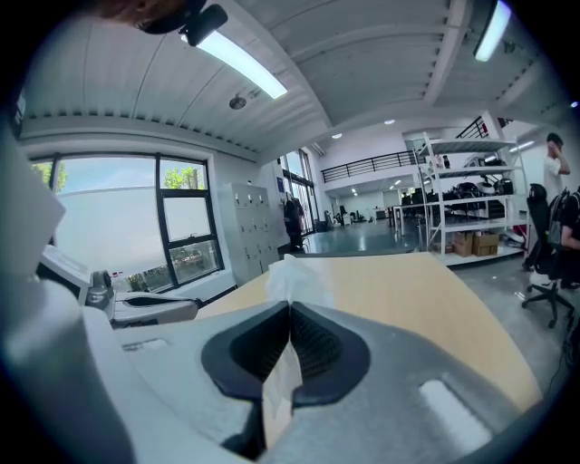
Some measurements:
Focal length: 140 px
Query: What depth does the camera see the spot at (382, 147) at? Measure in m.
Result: That's 3.31 m.
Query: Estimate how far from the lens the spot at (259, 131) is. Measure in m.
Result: 2.20 m from the camera.
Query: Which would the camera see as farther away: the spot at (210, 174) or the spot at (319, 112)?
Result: The spot at (210, 174), by depth.
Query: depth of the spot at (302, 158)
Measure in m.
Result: Close to 4.61 m.
